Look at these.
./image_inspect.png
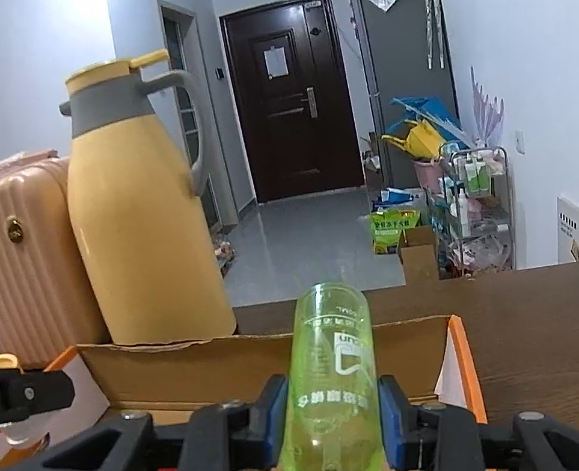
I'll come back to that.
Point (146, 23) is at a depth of 2.9 m.
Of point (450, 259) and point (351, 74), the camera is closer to point (450, 259).
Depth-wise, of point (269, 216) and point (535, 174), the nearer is point (535, 174).
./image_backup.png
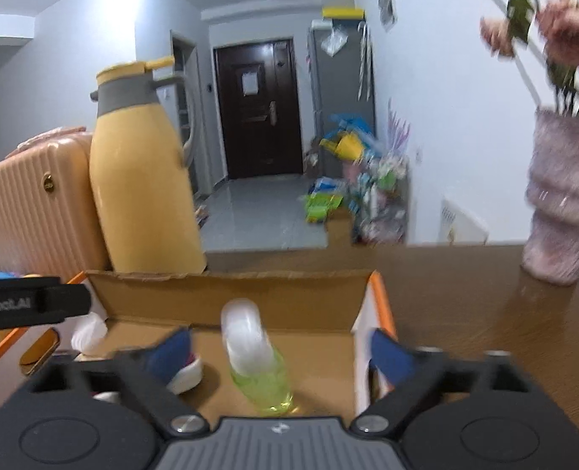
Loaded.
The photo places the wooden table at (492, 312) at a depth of 0.3 m.
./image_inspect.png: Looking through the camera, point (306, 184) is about 4.7 m away.
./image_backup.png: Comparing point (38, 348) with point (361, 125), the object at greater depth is point (361, 125).
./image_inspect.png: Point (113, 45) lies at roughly 2.5 m from the camera.
